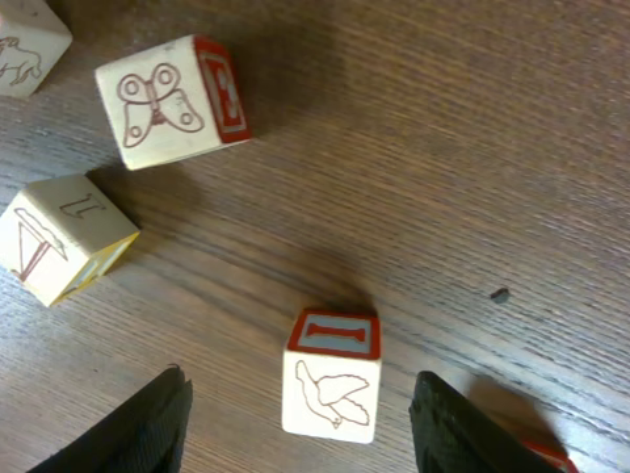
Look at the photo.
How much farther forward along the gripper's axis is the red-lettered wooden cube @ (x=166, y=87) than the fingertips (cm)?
4.8 centimeters
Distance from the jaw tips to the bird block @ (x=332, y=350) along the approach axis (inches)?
1.3 inches
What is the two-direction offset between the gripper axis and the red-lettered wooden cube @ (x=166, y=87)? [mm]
left 36 millimeters; up 60 millimeters
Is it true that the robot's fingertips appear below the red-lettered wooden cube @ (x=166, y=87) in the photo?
yes
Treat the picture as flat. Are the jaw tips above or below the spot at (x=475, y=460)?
above
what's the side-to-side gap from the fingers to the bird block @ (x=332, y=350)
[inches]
right 0.4 inches
